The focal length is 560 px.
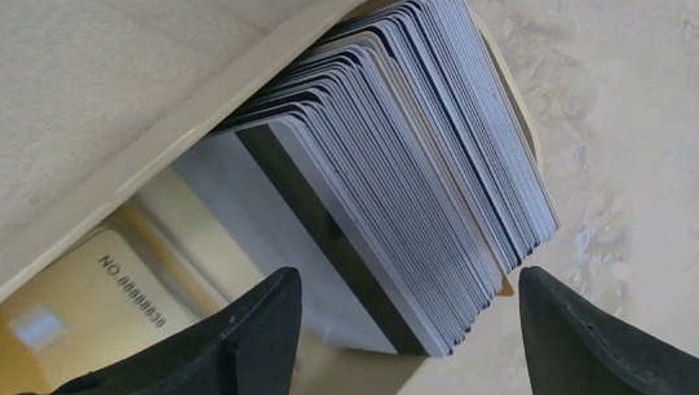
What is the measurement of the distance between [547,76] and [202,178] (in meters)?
0.154

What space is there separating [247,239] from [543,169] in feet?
0.458

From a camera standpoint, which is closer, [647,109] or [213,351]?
[213,351]

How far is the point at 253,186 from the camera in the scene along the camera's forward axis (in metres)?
0.150

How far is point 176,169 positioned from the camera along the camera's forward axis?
0.546 ft

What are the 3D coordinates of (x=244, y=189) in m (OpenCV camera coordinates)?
(-0.027, -0.002, 0.153)

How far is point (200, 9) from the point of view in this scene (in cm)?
16.4

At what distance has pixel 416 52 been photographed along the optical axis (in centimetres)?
13.9

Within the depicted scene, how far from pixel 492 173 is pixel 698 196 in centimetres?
23.7

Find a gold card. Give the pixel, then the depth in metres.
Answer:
(104, 289), 0.150 metres

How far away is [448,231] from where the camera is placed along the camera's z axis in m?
0.152

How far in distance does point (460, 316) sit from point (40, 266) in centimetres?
10.3

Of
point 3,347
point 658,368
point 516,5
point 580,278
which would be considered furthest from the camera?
point 580,278

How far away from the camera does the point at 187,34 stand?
0.164 meters

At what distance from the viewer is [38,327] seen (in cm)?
14.2

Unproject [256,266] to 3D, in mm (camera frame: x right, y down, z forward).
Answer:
(-29, 22, 185)

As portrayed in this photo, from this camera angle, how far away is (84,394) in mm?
70

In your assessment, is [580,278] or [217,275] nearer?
[217,275]

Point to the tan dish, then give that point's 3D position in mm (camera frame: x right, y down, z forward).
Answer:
(115,191), at (-49, -1, 125)
